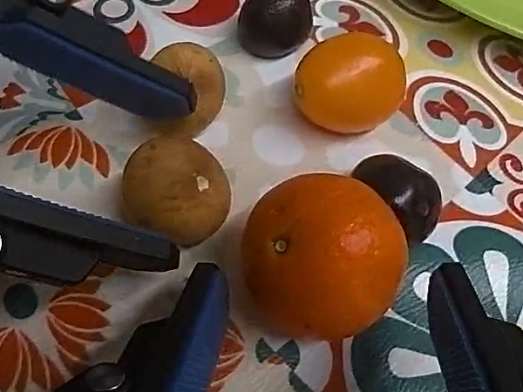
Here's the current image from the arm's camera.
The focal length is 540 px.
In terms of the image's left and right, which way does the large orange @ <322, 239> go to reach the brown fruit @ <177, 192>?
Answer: left
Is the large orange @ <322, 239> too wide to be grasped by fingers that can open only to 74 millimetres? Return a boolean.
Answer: false
